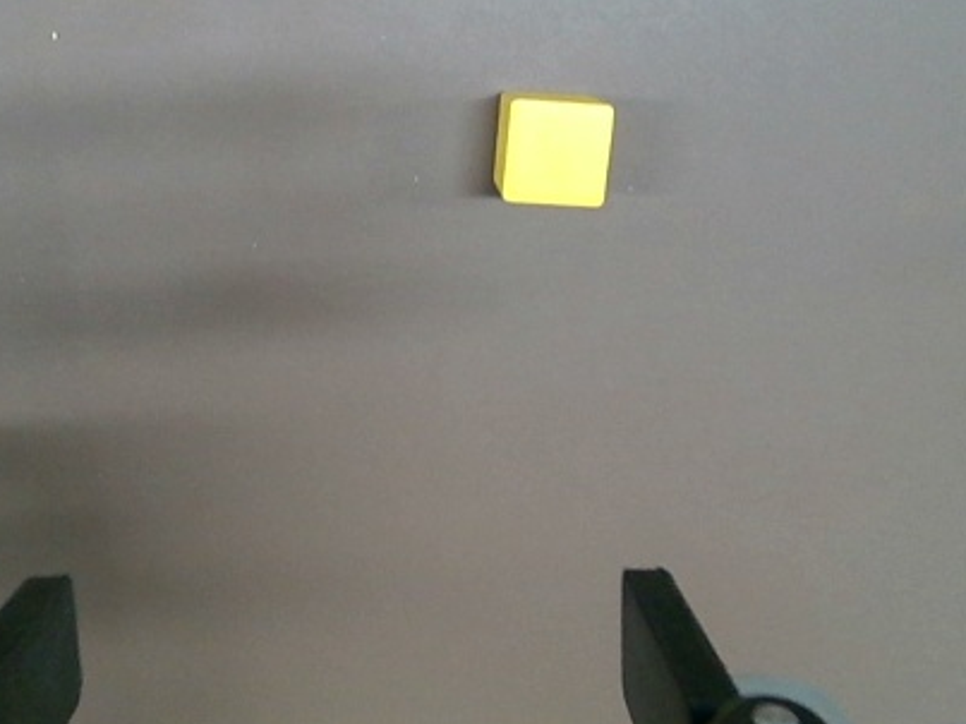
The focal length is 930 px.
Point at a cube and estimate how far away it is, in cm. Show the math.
Pixel: (554, 147)
Endpoints: (495, 147), (612, 155)
Span in pixels = √((612 - 495)² + (155 - 147)²) = 117 px
Actual span ≈ 5.6 cm
Depth = focal length × actual span / span in pixels = 930 × 5.6 / 117 = 44.5 cm
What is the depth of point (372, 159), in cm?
48.8
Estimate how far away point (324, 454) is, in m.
0.53
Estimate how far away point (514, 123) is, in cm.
44.1
